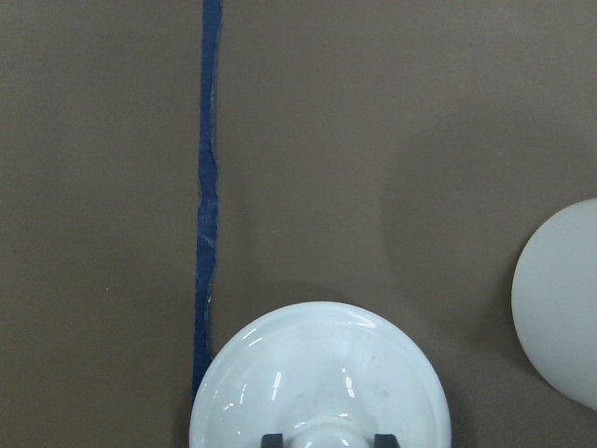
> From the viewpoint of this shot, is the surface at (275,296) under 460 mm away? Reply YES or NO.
YES
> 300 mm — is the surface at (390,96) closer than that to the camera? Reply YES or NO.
YES
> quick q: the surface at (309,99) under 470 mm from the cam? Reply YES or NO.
YES
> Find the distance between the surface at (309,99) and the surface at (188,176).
approximately 68 mm
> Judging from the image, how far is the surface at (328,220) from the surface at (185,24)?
approximately 117 mm
